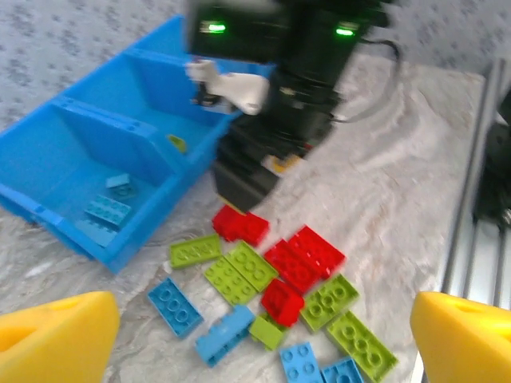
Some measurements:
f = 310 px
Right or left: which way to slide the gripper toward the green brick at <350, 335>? right
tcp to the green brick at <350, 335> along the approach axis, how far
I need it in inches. 6.0
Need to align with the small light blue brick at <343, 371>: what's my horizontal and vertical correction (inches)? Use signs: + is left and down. [-3.0, 8.1]
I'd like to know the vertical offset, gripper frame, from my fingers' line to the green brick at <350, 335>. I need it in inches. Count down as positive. 7.6
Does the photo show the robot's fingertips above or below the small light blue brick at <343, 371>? above
